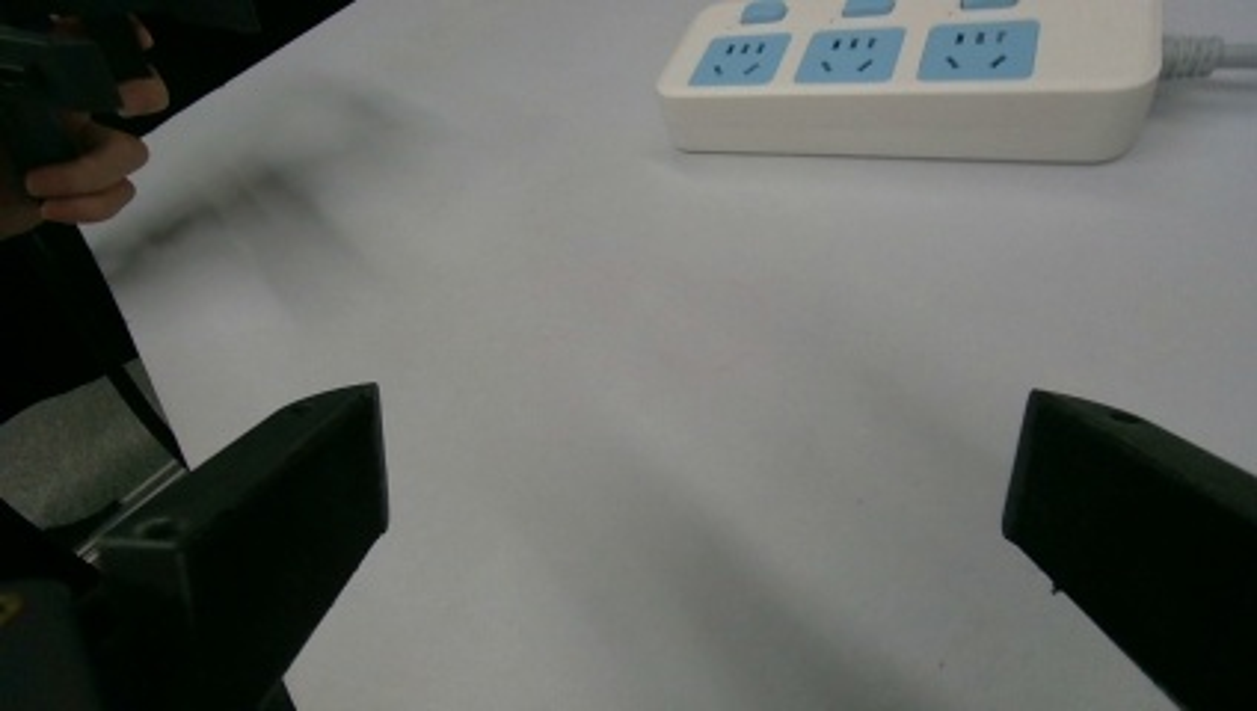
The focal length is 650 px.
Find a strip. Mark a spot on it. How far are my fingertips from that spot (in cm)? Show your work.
Where the fingertips would meet: pixel (678, 392), depth: about 11.2 cm
Strip: pixel (911, 81), depth: about 21.7 cm
Forward = object depth - fingertip depth = 21.7 - 11.2 = 10.5 cm
Right of the fingertips: about 8.7 cm
Down from the fingertips: about -9.9 cm
Distance = sqrt(forward^2 + right^2 + down^2) = sqrt(10.5^2 + 8.7^2 + (-9.9)^2) = 16.9 cm
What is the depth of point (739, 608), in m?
0.167
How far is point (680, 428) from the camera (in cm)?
20.2
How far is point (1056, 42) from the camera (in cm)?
20.7
